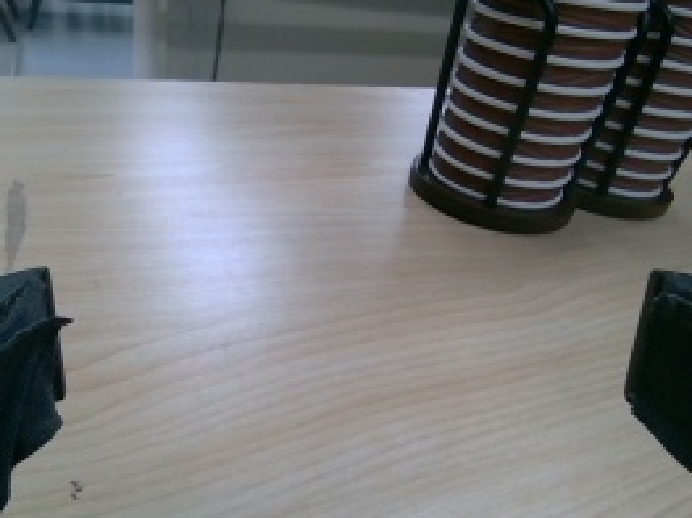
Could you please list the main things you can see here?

Wood-grain tabletop, striped stacks in black frames, gripper fingers

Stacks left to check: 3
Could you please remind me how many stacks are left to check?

3 stacks

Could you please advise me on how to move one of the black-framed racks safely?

Please hold it firmly near its base and keep it upright so that nothing tips out.

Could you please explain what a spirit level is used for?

A spirit level is used to check whether a surface is perfectly horizontal or vertical.

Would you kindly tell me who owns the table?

I'm sorry, but I can't tell who owns the table from a photo.

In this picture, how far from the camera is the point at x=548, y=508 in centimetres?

18.6 centimeters

